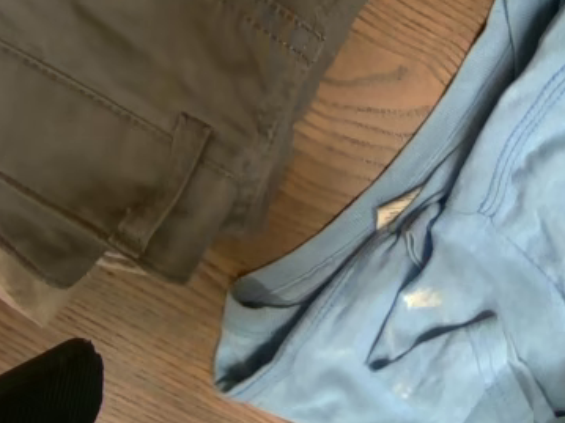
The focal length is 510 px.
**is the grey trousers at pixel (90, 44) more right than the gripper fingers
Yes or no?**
no

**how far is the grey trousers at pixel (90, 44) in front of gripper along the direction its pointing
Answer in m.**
0.087 m

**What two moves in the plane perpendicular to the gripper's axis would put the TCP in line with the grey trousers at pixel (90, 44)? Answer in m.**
0.077 m left, 0.043 m up

